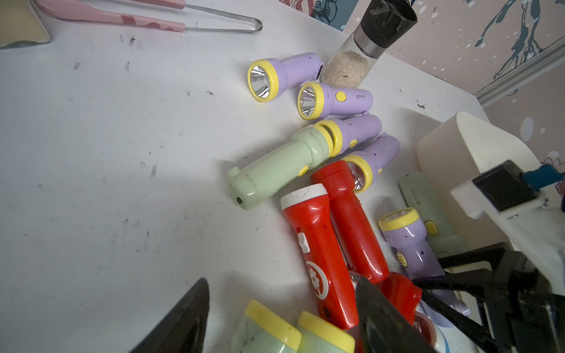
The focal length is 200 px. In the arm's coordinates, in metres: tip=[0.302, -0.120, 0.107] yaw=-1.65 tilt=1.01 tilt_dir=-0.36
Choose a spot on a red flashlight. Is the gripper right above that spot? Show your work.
Red flashlight: pixel (357, 239)
Where the gripper would land: (237, 284)
Gap right in the picture ~ 0.112 m
Gap up in the picture ~ 0.038 m
Picture right, in the arm's axes = (cos(yaw), sin(yaw)) = (cos(-1.65), sin(-1.65)) = (-0.079, -0.997)
Picture up, in the arm's axes = (-sin(yaw), cos(yaw)) = (0.997, -0.079)
Move = gap right * picture right + gap up * picture up = 0.112 * (-0.079, -0.997) + 0.038 * (0.997, -0.079) = (0.029, -0.115) m
New position = tip + move = (0.302, -0.120) + (0.029, -0.115) = (0.331, -0.235) m
Length of the move = sqrt(0.029**2 + (-0.115)**2) = 0.119 m
Lined up (within 0.02 m)? 0.119 >= 0.02, so no
